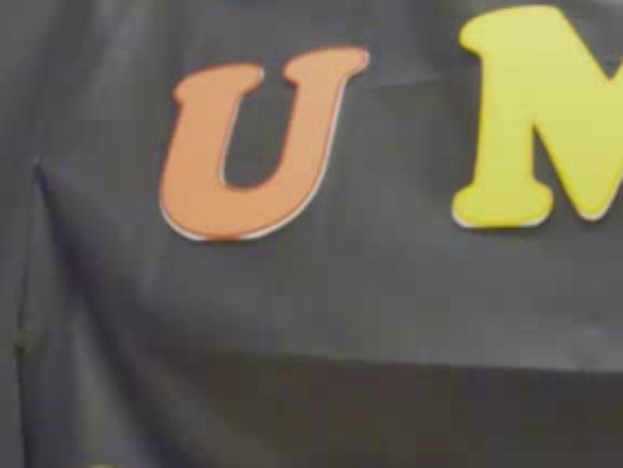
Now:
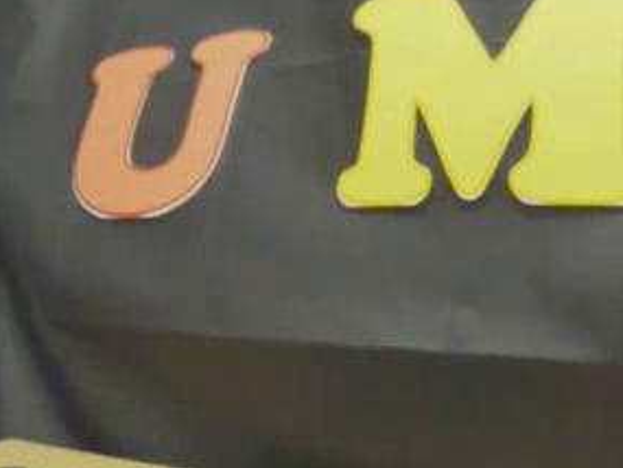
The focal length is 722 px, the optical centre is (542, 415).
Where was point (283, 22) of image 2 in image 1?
[379, 41]
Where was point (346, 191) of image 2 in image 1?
[463, 211]
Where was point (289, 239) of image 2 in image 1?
[402, 259]
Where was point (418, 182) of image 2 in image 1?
[538, 201]
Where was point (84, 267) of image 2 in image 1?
[178, 290]
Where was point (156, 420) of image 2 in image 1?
[259, 445]
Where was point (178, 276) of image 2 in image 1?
[283, 298]
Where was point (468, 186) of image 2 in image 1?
[591, 206]
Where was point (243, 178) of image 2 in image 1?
[349, 198]
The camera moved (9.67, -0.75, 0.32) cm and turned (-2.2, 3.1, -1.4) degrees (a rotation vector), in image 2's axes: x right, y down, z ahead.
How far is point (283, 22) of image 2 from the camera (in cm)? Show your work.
Match in image 1: (379, 41)
Lens distortion: too large to triangulate
Estimated depth ≈ 76.5 cm
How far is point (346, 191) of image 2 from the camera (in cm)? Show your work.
Match in image 1: (463, 211)
Lens distortion: too large to triangulate
Estimated depth ≈ 77.5 cm
